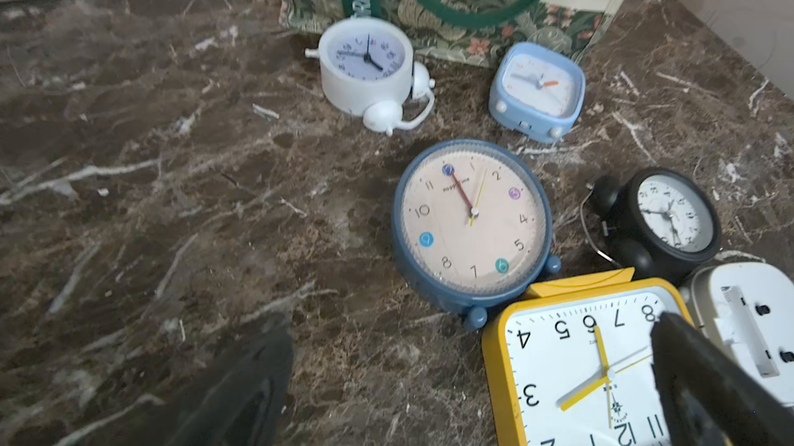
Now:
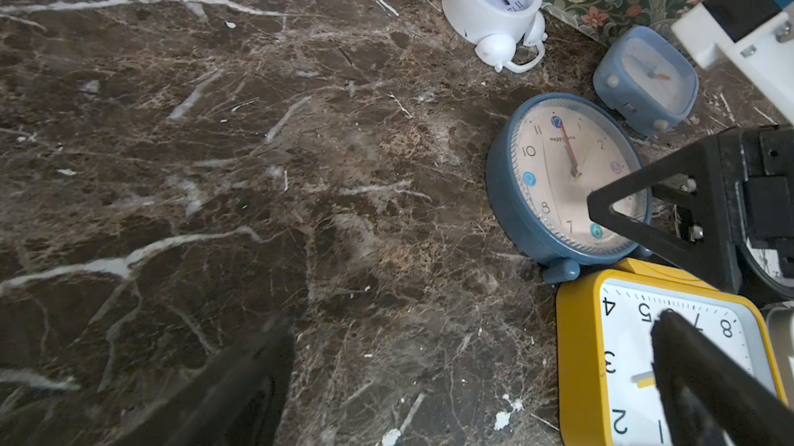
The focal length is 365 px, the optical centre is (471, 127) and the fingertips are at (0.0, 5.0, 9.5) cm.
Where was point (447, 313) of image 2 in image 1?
[371, 403]
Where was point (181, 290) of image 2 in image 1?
out of view
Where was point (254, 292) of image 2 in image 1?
out of view
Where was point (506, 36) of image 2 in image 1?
[387, 100]
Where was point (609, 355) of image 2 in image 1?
[531, 388]
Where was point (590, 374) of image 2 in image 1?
[509, 416]
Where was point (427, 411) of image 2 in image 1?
out of view
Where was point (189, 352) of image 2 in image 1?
out of view
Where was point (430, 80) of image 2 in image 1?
[321, 170]
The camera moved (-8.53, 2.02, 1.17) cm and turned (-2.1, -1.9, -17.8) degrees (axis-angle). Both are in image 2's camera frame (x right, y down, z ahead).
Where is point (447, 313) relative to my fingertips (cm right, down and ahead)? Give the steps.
Match in image 1: (371, 403)
Lens distortion: small
Without the rotation = (371, 403) rotated by (2.1, 1.9, 17.8) degrees = (312, 340)
Disparity in x = 312 - 447 = -135 px
Pixels from centre = 312 - 471 = -159 px
Depth = (focal length * move right - pixels from centre * move ahead) / disparity = (365 * (-8.53) - (-159) * 1.17) / (-135) = (-3113.45 - (-186.03)) / (-135) = -2927.42 / (-135) = 21.7 cm
Right of the camera ≈ -1.4 cm
Down from the camera ≈ 10.4 cm
From the fingertips = (right, down, depth) - fingertips = (-1.4, 10.4, 21.7) - (0.0, 5.0, 9.5) = (-1.4, 5.4, 12.2) cm
Between the fingers? no
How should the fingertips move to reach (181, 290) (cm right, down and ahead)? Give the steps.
Match in image 1: out of view, so can't triangulate
Depth by eye ≈ 18.5 cm
Right of the camera ≈ -14.8 cm
Down from the camera ≈ 7.8 cm
From the fingertips = (right, down, depth) - fingertips = (-14.8, 7.8, 18.5) - (0.0, 5.0, 9.5) = (-14.8, 2.8, 9.0) cm
Between the fingers? no
